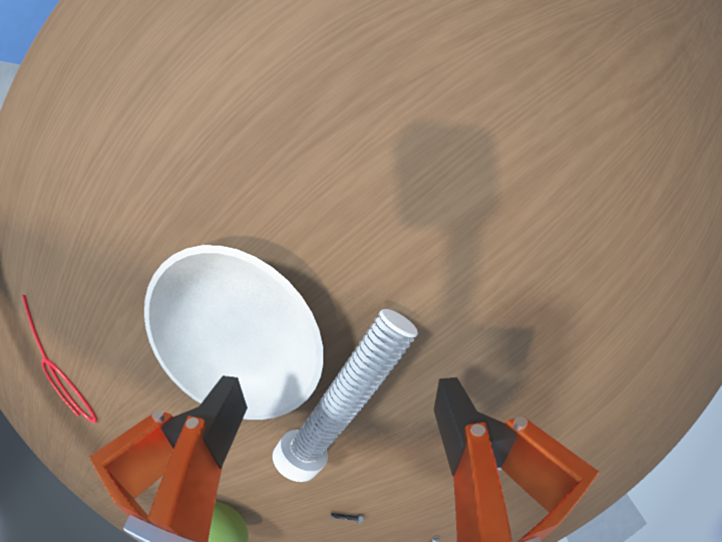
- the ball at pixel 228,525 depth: 16.3 centimeters
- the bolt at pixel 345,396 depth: 12.6 centimeters
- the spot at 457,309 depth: 13.9 centimeters
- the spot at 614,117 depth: 10.8 centimeters
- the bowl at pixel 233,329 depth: 13.6 centimeters
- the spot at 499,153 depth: 11.7 centimeters
